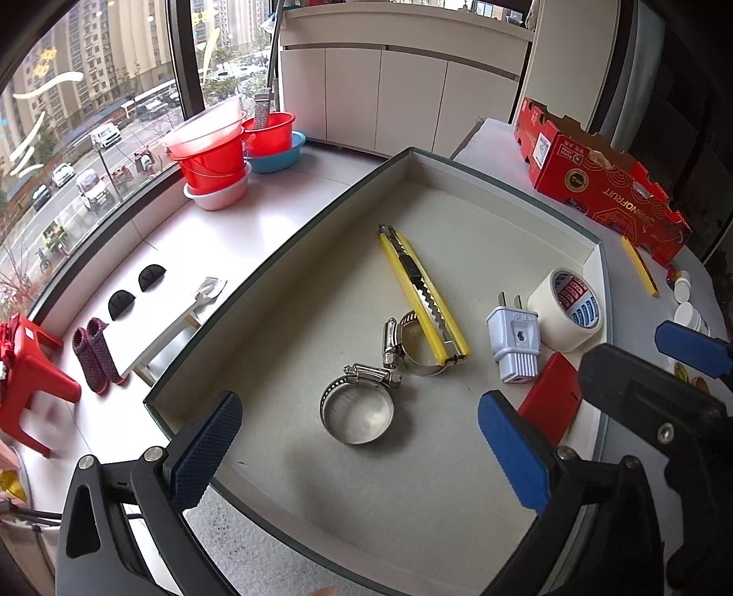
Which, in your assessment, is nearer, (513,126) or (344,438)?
(344,438)

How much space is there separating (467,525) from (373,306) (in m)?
0.13

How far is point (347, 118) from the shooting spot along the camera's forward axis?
1.13 meters

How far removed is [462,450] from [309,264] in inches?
5.53

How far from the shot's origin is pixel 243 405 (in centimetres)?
13.1

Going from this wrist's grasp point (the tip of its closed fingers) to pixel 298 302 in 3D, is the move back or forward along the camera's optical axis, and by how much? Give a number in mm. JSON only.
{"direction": "forward", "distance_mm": 36}

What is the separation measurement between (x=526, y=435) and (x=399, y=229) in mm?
170

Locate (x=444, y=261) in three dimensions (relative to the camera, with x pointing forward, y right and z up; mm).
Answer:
(191, 60, 37)

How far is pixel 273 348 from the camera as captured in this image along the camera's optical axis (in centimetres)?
14.9

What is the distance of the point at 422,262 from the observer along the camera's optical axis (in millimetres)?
189

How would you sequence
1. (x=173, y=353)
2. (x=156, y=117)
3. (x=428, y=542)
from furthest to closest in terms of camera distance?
(x=156, y=117)
(x=173, y=353)
(x=428, y=542)

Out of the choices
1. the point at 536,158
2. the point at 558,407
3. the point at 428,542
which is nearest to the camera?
the point at 428,542

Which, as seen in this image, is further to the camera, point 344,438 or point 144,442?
point 144,442

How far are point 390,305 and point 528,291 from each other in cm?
10.8

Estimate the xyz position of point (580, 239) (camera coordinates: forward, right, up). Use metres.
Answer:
(0.190, 0.200, 0.067)

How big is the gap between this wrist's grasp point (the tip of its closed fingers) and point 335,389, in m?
0.01

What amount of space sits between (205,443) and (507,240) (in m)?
0.25

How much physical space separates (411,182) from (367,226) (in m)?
0.09

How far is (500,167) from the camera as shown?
0.986 ft

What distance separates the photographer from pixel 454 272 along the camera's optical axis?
0.610ft

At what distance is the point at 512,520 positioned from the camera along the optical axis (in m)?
0.10

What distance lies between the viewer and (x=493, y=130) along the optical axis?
0.39 meters

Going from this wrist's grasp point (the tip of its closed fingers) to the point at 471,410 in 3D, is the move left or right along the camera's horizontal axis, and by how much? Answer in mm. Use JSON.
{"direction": "right", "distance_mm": 59}

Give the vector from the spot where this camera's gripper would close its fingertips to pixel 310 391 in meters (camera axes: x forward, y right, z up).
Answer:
(0.007, -0.025, -0.005)

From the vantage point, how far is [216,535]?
186 mm

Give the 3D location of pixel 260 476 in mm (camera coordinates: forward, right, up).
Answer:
(113, -47, -78)

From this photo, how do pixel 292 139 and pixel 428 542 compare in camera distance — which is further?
pixel 292 139
